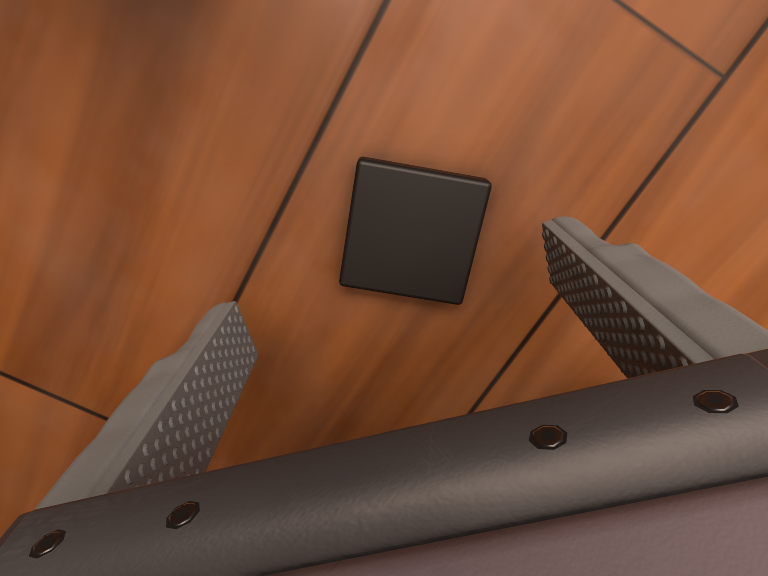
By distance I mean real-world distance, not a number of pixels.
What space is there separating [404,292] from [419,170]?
0.05 metres

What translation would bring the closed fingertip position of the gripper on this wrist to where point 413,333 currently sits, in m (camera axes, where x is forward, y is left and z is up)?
(0.043, -0.010, -0.019)

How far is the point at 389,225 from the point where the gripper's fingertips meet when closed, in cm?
3.0

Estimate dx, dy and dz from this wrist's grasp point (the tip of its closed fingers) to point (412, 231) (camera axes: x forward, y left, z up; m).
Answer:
(0.015, -0.008, 0.024)

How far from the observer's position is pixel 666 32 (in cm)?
18.3

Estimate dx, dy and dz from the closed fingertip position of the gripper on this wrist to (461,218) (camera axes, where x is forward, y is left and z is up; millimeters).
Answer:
(13, -27, 28)

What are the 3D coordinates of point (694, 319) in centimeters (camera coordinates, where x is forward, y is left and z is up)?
(9.8, -5.9, -0.6)

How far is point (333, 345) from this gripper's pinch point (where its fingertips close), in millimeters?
58

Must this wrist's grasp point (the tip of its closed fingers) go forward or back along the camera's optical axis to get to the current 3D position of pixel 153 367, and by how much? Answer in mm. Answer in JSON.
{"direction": "back", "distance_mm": 37}

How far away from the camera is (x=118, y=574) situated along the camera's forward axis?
6.4 cm

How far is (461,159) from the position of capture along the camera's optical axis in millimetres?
200

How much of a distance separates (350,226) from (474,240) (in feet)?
0.16

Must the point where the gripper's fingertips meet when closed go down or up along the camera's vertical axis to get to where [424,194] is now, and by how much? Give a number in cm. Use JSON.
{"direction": "up", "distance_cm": 3.7}

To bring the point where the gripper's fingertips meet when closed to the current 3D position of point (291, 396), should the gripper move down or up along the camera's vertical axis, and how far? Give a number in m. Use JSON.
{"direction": "down", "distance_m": 0.049}

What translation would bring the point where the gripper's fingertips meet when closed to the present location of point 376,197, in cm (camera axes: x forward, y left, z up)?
(1.0, 0.6, 3.6)

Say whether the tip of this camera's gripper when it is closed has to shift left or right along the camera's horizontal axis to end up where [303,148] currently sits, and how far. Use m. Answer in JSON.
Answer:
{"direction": "left", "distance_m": 0.034}

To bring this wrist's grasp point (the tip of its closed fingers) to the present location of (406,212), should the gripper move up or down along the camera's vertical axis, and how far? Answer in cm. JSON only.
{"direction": "up", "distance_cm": 3.1}

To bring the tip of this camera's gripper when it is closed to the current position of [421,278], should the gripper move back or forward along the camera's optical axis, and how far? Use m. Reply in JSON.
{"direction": "forward", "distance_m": 0.023}

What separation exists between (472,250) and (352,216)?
0.161 feet

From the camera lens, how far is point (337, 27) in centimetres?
18.3
